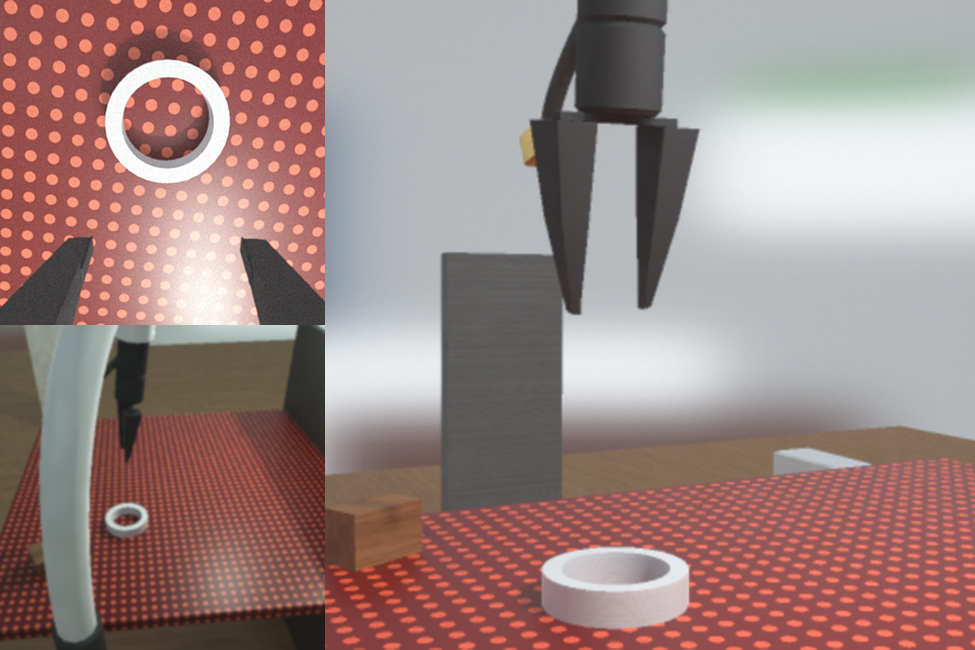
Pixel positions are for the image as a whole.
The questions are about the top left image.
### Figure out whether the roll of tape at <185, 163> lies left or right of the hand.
right

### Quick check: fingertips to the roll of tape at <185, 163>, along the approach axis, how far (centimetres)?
17.8

